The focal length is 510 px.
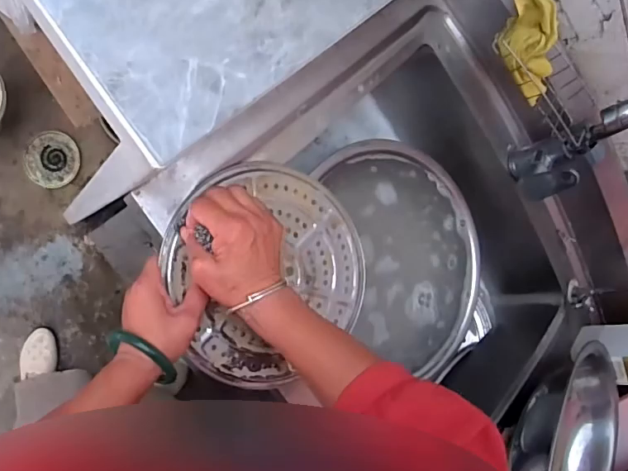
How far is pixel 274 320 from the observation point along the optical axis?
0.43 metres

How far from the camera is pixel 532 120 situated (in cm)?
78.5

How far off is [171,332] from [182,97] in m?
0.21

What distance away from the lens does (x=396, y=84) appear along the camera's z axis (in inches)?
32.70

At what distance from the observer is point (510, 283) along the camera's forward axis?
0.99 meters

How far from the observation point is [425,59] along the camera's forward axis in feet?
2.50

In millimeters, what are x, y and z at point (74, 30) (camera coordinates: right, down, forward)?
(-166, -146, 310)

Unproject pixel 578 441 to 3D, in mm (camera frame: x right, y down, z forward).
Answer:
(509, 381, 784)

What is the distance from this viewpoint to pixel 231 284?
43.2 cm

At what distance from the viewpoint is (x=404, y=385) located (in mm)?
380

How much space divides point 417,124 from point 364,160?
0.19m

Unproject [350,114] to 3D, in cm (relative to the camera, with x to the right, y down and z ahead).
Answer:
(6.5, -19.4, 82.0)

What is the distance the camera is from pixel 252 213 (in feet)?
1.48

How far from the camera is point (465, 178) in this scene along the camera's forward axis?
92.5cm
